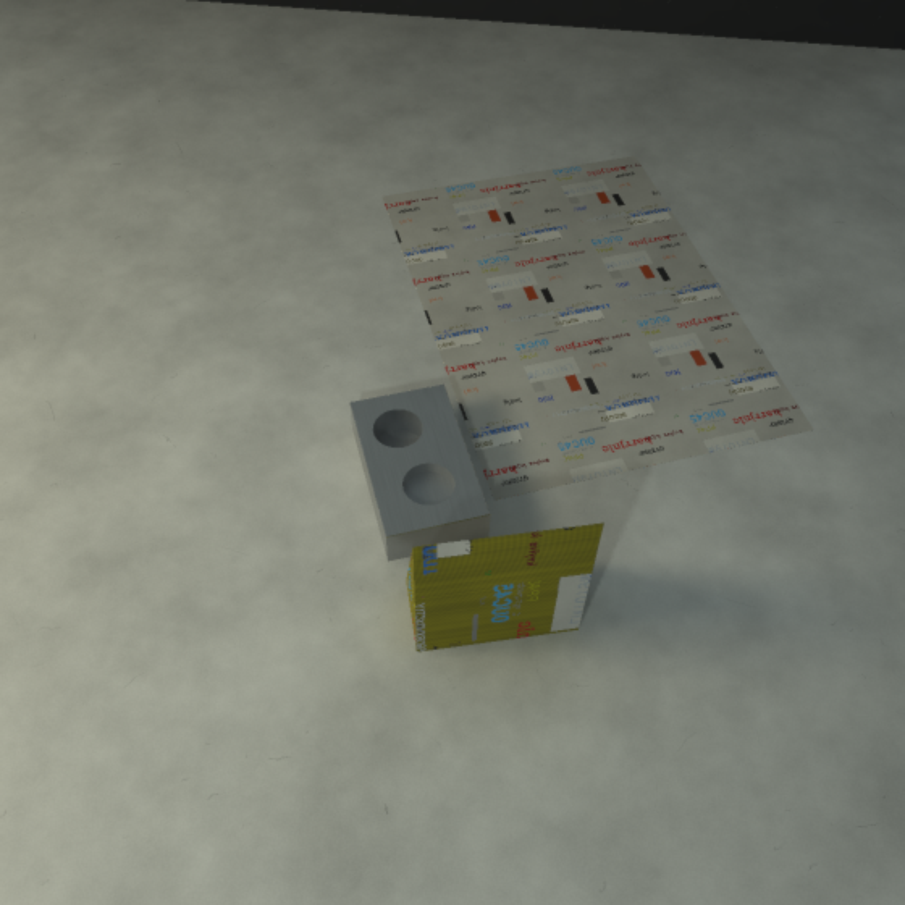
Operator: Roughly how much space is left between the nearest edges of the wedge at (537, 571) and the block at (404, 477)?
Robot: 1.5 cm
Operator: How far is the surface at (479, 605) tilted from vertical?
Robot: 0°
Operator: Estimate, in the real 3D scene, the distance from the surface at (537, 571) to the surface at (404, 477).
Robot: 11.9 cm
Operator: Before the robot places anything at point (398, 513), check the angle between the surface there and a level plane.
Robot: 0°
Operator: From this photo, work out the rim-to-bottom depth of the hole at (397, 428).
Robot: 1.9 cm
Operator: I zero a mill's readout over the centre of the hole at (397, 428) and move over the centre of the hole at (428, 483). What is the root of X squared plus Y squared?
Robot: 4.5 cm
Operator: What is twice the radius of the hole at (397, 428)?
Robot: 3.0 cm
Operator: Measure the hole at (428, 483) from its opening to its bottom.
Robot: 0.9 cm
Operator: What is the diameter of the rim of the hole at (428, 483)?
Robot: 3.0 cm
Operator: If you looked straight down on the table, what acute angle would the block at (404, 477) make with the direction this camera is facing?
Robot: 16°
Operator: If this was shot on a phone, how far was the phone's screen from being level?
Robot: 38°
